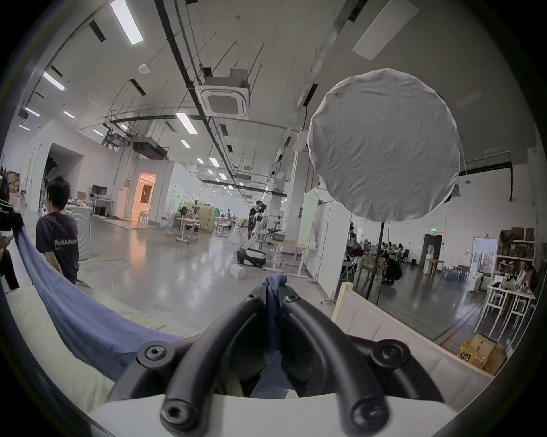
Q: Report the depth value at the point at <135, 214>. Reply in plain English.
A: Approximately 536 centimeters.
Q: How far does the point at <191, 142> lie from the point of view of this shot? Reply in plain English.
A: The point at <191, 142> sits about 623 centimeters away.
Q: How far does the camera sit from the point at <252, 120>? Reply in plain English.
A: It's 559 centimeters away.
